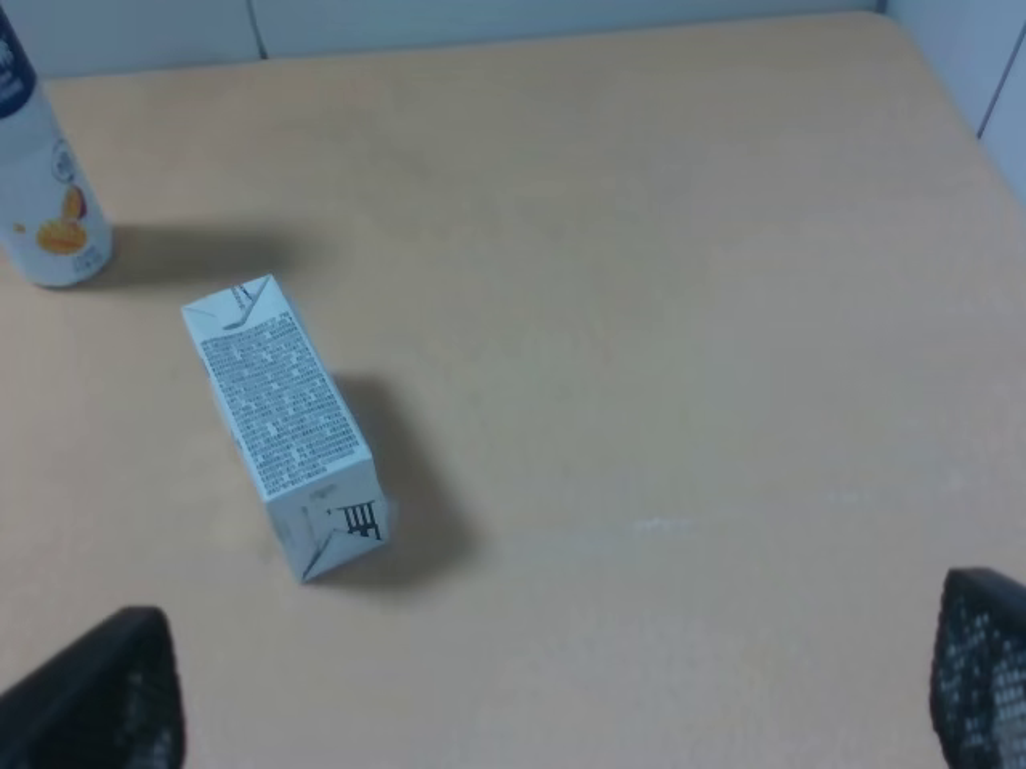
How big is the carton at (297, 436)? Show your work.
Real span ≈ 12.2 cm
Edges: (230, 289), (352, 557)
Span in the image = √((352 - 230)² + (557 - 289)²) = 294 px
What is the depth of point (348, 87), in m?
0.613
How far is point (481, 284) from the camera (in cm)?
50.0
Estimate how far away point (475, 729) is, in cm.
35.4
